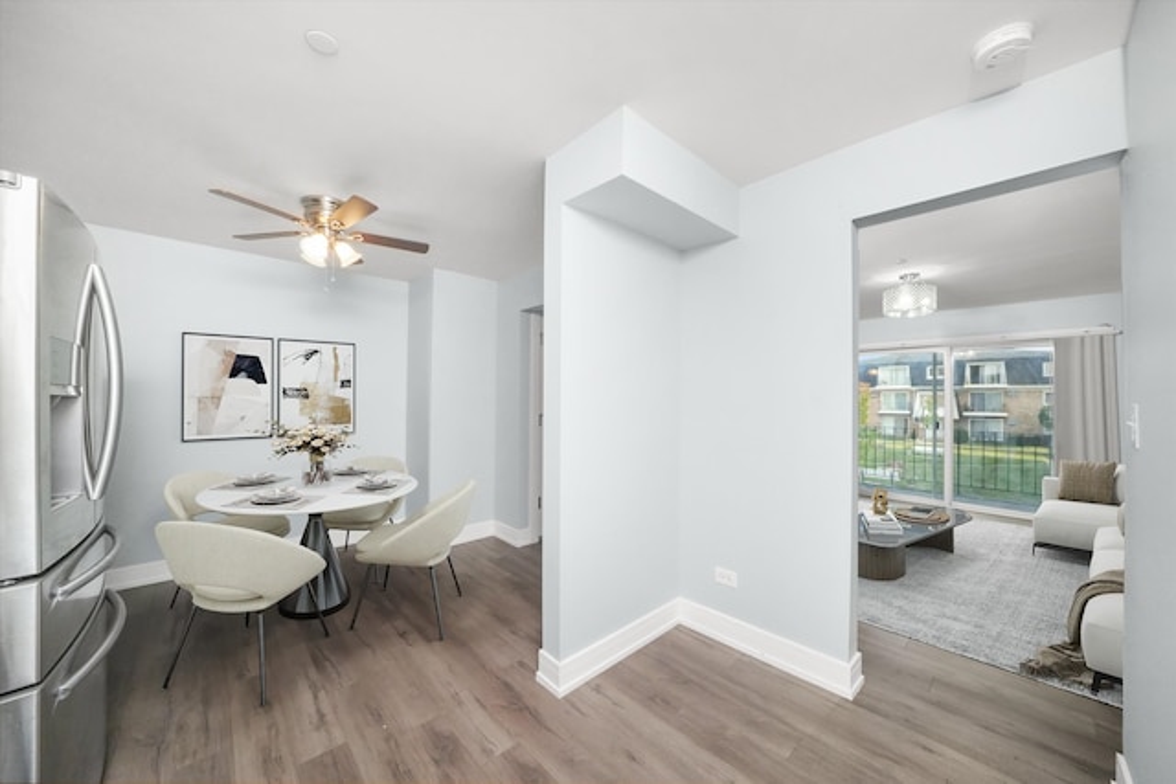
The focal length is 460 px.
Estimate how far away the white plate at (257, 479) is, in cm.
284.8
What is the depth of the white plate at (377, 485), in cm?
276.5
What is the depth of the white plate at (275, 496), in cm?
246.3
